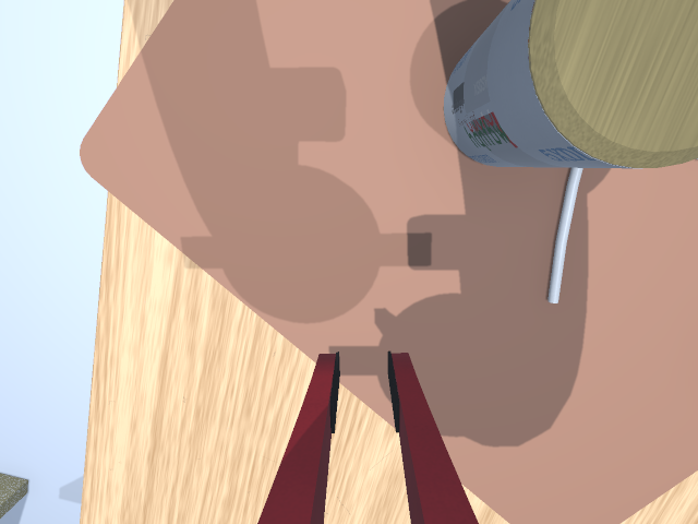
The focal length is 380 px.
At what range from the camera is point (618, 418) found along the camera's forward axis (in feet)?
0.81

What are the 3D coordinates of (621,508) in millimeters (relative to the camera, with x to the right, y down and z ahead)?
(189, 170, 264)

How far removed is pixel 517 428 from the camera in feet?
0.83

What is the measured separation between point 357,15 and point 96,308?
1.01m

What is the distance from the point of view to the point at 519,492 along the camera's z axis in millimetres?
266

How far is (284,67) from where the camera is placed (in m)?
0.21

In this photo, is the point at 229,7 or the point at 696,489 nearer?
the point at 229,7

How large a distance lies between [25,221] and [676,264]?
118.0 cm

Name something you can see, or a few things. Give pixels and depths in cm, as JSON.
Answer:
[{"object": "can", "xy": [579, 85], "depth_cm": 9.2}]

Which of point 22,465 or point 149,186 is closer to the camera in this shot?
point 149,186

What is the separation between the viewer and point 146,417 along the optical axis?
0.877 ft

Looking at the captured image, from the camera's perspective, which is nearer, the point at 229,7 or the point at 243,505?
the point at 229,7

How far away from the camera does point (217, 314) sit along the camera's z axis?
24.5 cm

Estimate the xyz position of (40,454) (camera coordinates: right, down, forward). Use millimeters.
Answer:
(-866, 541, 1072)

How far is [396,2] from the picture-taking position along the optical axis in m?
0.20

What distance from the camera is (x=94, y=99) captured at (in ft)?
2.72

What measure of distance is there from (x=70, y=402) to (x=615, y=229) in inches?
50.02

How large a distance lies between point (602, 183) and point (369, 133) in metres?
0.13
